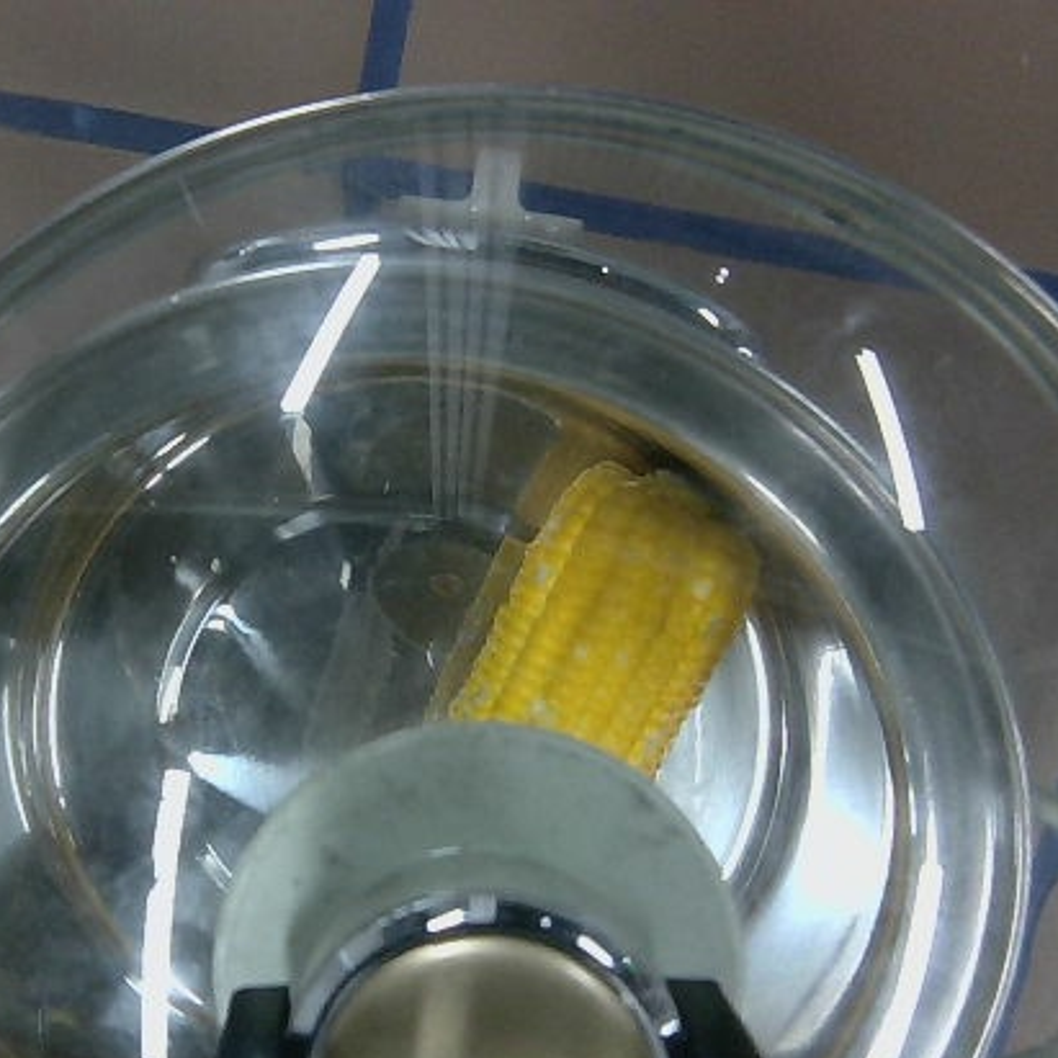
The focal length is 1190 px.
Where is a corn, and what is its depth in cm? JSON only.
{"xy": [619, 619], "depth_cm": 25.6}
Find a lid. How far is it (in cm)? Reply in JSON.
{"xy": [171, 521], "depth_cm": 26.5}
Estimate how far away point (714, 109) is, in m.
0.32
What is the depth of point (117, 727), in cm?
28.2
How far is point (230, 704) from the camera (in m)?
0.29
